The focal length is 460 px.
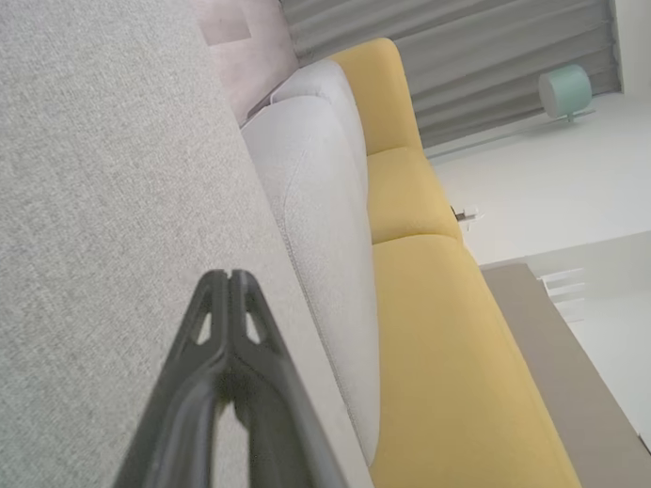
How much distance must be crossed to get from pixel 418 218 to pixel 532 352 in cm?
60.9

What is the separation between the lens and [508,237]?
2.22m

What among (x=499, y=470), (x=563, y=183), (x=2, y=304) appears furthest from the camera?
(x=563, y=183)

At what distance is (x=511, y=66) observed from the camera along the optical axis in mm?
3559

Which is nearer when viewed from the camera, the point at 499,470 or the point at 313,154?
the point at 499,470

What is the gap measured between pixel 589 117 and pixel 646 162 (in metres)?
0.98

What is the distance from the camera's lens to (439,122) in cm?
374.3

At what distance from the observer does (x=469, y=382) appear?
1069 millimetres

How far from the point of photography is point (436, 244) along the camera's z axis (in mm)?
1692

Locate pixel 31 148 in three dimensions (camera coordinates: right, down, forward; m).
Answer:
(-0.115, -0.039, 0.162)

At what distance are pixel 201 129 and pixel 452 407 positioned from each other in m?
0.88

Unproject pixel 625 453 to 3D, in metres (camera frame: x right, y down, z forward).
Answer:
(0.688, 0.489, 1.190)

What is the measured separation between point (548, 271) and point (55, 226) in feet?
7.02

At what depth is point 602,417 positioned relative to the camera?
51.02 inches

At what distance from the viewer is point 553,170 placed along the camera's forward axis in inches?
107.57

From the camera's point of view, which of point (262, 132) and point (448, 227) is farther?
point (448, 227)

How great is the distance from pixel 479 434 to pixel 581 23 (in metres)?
3.41

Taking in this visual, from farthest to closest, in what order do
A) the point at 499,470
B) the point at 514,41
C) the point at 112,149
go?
the point at 514,41 > the point at 499,470 > the point at 112,149

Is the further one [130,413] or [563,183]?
[563,183]

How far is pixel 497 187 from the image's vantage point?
275.2 centimetres

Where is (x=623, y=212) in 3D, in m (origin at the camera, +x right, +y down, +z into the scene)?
(1.211, -0.131, 2.155)

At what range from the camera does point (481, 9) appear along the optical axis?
11.191ft

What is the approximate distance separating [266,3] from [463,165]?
5.345 feet
